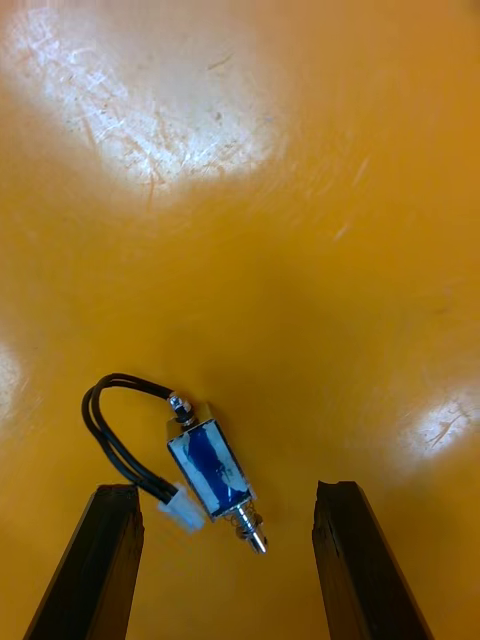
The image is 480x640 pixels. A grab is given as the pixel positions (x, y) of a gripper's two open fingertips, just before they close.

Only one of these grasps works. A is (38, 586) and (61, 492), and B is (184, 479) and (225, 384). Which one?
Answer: B

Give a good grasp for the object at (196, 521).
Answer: [[128, 486], [159, 334]]

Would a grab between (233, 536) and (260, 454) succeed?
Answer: No

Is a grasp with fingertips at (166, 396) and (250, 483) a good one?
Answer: No

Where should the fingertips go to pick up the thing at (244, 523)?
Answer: [[177, 482], [264, 436]]

